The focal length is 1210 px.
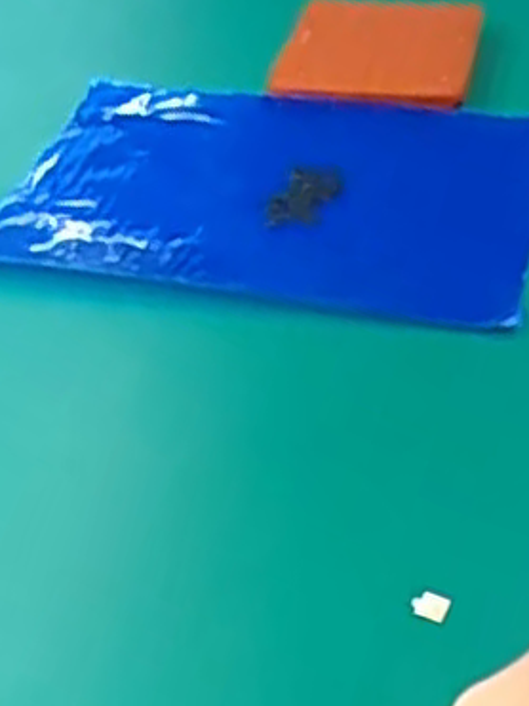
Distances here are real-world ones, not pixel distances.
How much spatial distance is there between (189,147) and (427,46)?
0.406 ft

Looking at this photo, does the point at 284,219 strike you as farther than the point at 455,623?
Yes

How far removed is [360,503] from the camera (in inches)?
14.55

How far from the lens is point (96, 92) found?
0.59 metres

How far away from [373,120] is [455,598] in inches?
10.62

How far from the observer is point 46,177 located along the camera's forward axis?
0.55 m

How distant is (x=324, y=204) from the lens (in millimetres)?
511

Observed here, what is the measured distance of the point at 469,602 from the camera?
33.8 cm

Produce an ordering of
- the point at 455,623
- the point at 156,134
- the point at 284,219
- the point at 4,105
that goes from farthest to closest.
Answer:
the point at 4,105 → the point at 156,134 → the point at 284,219 → the point at 455,623

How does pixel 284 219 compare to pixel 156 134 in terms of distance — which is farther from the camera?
pixel 156 134

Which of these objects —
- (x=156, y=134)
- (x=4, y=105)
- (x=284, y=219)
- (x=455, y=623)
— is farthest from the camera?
(x=4, y=105)

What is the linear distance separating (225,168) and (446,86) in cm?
10.9

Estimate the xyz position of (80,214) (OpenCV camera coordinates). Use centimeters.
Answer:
(-7.6, -5.7, 51.7)

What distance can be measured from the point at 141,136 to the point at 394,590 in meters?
0.29

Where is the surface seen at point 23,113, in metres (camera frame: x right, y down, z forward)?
(-0.117, -0.117, 0.614)

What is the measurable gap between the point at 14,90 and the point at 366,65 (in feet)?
0.61

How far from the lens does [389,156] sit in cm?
52.6

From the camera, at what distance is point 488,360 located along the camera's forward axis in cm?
42.1

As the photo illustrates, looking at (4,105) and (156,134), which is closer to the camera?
(156,134)

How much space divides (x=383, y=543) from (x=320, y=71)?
0.929 ft

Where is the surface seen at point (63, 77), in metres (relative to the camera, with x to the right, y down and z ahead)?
(-0.102, -0.141, 0.643)

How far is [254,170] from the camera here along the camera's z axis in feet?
1.74

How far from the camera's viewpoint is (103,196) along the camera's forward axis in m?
0.53
